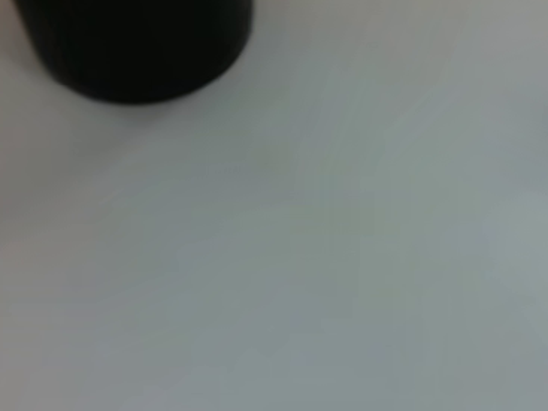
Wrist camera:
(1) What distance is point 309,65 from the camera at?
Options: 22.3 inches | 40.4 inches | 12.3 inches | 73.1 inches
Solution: 12.3 inches
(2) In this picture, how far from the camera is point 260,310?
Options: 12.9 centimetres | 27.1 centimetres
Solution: 27.1 centimetres
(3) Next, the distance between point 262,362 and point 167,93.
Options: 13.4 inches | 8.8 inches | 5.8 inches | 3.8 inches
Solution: 3.8 inches
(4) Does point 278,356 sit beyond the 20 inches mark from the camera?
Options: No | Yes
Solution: No
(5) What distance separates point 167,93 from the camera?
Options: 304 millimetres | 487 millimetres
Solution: 304 millimetres
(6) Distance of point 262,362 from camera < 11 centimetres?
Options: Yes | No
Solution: No
